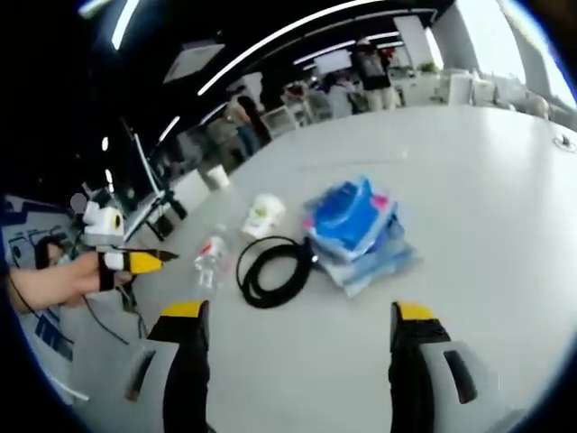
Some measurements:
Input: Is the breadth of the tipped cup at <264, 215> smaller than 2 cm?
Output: no
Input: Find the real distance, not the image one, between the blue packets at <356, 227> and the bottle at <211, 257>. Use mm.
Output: 234
